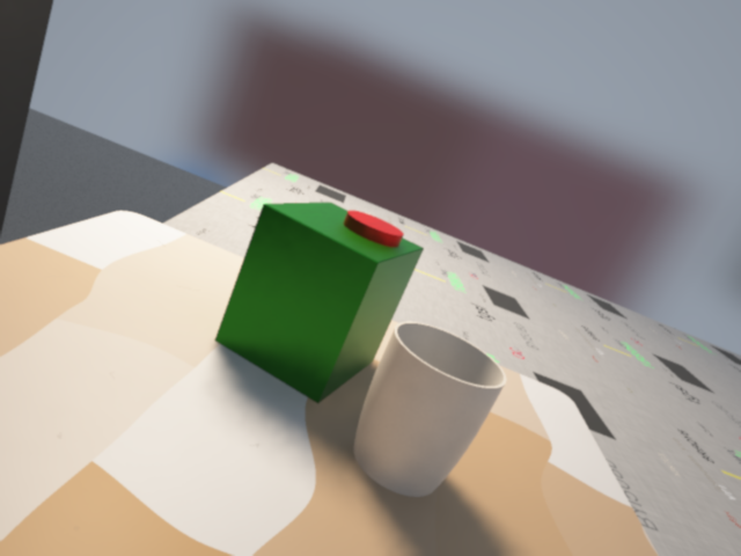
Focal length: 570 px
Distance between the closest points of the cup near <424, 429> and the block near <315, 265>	20 millimetres
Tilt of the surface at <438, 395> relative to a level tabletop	90 deg
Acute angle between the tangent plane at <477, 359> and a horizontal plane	90 deg
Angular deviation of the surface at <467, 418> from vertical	1 deg
